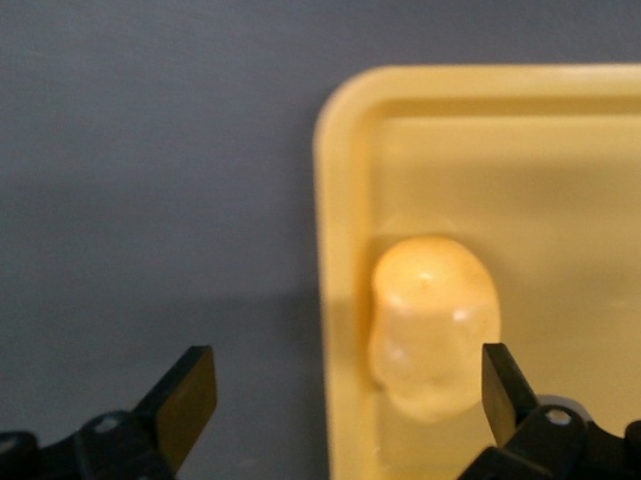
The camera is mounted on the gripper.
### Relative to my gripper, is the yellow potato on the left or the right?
Right

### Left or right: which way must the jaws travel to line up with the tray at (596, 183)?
Right

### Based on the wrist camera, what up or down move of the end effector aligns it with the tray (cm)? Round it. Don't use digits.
Up: six centimetres

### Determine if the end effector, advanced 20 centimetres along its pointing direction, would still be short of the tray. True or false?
False

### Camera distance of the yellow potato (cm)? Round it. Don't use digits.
Twenty-two centimetres

